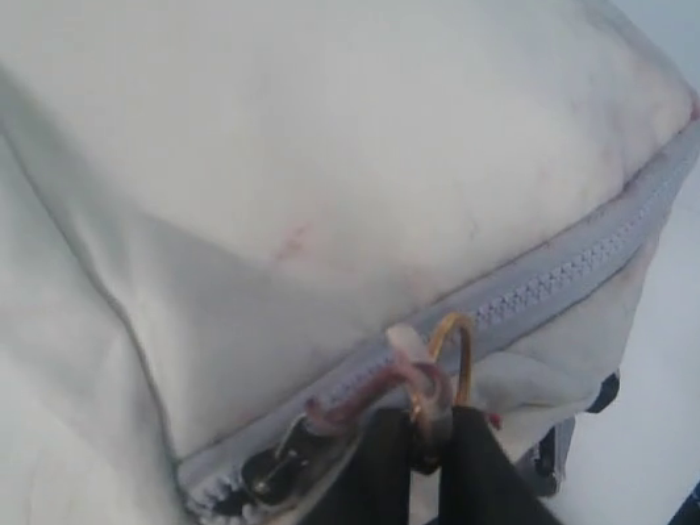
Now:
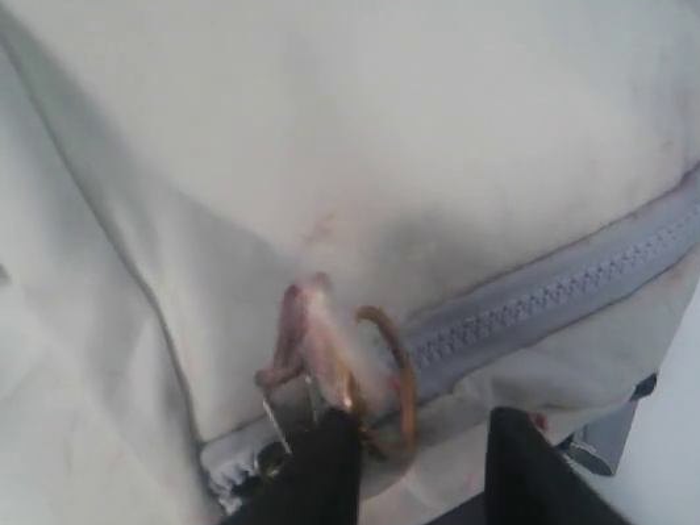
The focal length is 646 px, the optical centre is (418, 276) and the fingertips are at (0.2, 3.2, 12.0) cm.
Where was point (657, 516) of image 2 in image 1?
out of view
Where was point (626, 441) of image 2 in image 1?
[566, 462]
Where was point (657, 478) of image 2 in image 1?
[598, 491]
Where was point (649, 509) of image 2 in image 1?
[591, 521]
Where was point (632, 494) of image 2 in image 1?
[575, 507]
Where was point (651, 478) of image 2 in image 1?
[593, 491]
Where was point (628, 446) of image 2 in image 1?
[570, 463]
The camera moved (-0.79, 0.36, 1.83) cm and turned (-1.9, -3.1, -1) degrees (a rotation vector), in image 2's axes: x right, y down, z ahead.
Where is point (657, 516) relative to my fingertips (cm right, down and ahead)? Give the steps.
In image 1: out of view, so can't triangulate
Depth by eye: about 34.1 cm
Right of the camera: about 12.4 cm
Down from the camera: about 12.5 cm
Offset = (right, down, depth) - fingertips = (12.4, 12.5, 34.1) - (0.2, 3.2, 12.0) = (12.2, 9.3, 22.1) cm
If I closed now, would that point be between the fingertips? no
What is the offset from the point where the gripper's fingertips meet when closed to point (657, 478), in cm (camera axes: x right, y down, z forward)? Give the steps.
In image 1: (598, 491)
Lens distortion: small
With the camera's turn undone = (598, 491) rotated by (1.9, 3.1, 1) degrees = (631, 474)
Parallax in x = 631 - 657 = -26 px
Pixels from centre = 631 - 418 = 213 px
Depth = (focal length * move right - pixels from centre * move ahead) / parallax = (646 * (-0.79) - 213 * 1.83) / (-26) = (-510.34 - 389.79) / (-26) = -900.13 / (-26) = 34.6 cm
Right of the camera: about 12.6 cm
Down from the camera: about 10.7 cm
Offset = (right, down, depth) - fingertips = (12.6, 10.7, 34.6) - (0.2, 3.2, 12.0) = (12.4, 7.5, 22.6) cm
If I closed now, would that point be between the fingertips? no
